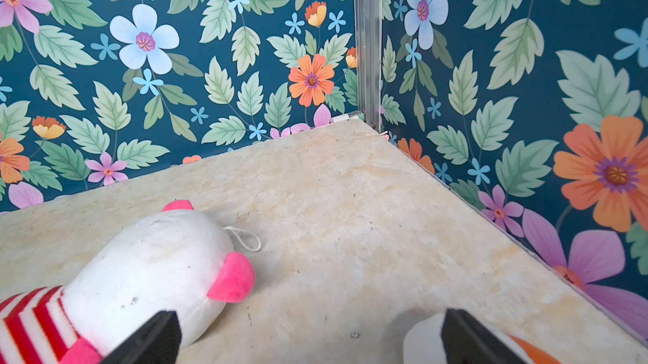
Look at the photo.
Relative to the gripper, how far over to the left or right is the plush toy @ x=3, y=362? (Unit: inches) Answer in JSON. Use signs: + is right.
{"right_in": -6.6}
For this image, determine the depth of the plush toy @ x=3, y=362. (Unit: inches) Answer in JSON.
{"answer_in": 6.2}
